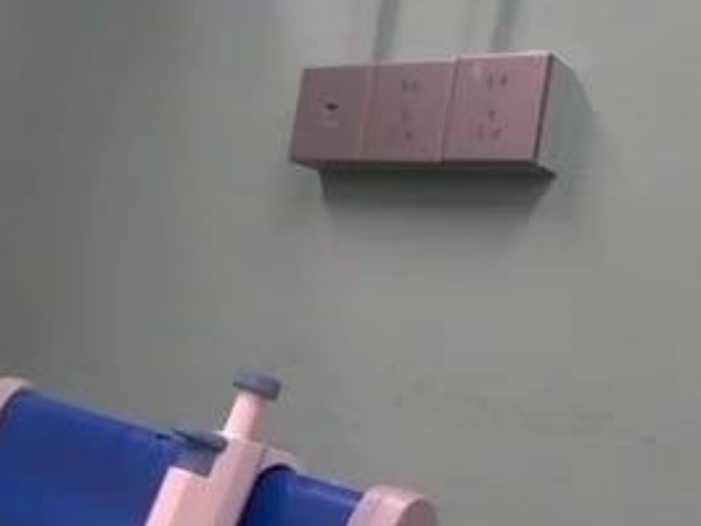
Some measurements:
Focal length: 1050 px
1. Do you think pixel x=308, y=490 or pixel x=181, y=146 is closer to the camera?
Pixel x=308, y=490.
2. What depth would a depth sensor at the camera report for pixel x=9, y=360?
125.2cm.
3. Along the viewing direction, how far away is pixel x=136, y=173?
116.1cm.
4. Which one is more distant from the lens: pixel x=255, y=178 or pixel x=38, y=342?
Pixel x=38, y=342.
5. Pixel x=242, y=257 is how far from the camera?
102.2cm.
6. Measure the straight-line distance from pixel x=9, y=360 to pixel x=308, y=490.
94.0cm.
